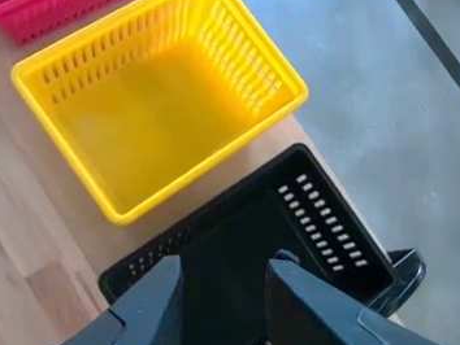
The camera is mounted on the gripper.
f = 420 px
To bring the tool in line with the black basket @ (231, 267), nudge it right.
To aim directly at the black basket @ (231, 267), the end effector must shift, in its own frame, down.
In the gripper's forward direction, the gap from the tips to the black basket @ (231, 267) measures 28 centimetres.
